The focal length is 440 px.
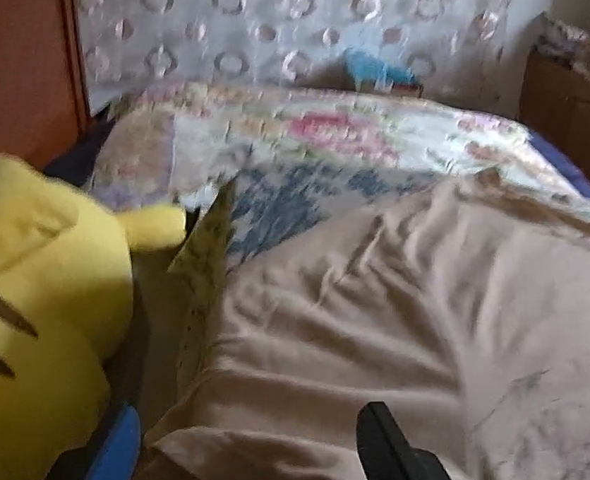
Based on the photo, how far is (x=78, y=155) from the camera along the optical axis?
34.92 inches

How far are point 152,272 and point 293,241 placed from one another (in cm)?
31.6

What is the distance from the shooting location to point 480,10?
1.775 meters

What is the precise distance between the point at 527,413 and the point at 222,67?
76.94 inches

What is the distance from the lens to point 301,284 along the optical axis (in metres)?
0.226

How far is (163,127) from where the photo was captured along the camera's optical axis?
0.998 meters

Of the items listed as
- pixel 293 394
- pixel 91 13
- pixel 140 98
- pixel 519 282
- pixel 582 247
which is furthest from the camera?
pixel 91 13

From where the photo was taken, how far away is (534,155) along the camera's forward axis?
4.044ft

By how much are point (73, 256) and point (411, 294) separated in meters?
0.312

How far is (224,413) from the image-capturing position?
15.9 cm

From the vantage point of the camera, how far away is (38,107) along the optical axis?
2.588ft

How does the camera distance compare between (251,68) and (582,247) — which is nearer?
(582,247)

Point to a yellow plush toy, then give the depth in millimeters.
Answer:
(4, 338), 286 millimeters

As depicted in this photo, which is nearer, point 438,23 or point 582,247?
point 582,247

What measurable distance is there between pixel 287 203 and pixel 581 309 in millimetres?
208

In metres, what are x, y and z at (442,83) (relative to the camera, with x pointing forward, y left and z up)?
(1.984, -0.732, 0.787)

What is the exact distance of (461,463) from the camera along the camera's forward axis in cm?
14.7

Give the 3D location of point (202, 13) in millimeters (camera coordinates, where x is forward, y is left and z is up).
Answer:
(1717, 370, 1010)
